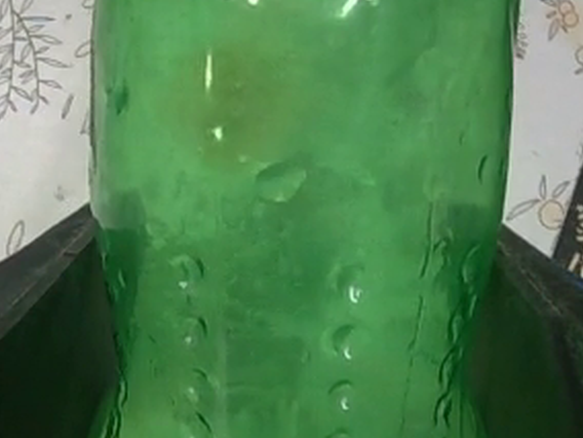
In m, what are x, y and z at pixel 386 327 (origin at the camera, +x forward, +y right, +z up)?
(0.095, 0.011, -0.012)

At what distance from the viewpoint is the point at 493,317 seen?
0.12 meters

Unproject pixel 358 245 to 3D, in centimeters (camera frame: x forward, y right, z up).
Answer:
(9.2, 0.8, -0.3)

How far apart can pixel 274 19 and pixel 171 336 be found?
39 mm

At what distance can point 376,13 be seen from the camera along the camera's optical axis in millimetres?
85

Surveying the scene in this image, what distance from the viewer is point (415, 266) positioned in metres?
0.10

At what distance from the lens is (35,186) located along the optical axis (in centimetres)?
24.0

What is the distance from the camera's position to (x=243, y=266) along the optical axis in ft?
0.30

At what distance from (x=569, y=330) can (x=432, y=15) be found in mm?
37

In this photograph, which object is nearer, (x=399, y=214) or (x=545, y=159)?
(x=399, y=214)

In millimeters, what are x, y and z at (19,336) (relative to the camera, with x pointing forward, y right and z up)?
(93, -31, -13)

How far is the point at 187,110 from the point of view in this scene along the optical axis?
9.0 cm

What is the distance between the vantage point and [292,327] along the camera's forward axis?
9.3 centimetres

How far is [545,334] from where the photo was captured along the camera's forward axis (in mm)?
95

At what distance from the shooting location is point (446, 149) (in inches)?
3.67

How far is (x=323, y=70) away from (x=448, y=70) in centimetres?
1.5

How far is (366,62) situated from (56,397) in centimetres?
6.0

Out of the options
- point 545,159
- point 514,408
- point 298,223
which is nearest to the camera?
point 298,223

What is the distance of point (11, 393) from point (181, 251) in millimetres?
24

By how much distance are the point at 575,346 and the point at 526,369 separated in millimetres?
19

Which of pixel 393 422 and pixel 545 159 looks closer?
pixel 393 422

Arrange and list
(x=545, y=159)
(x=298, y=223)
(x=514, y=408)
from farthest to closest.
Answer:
(x=545, y=159) > (x=514, y=408) > (x=298, y=223)
